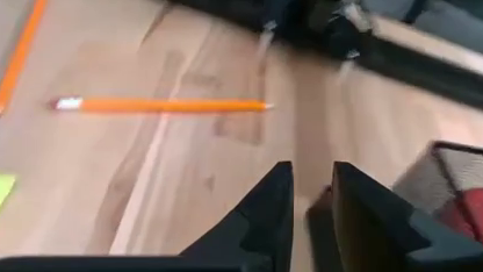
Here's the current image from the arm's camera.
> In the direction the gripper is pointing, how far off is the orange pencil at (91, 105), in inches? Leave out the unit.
6.9
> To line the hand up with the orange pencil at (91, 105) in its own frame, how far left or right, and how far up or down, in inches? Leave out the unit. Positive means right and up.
-6.2, -1.6
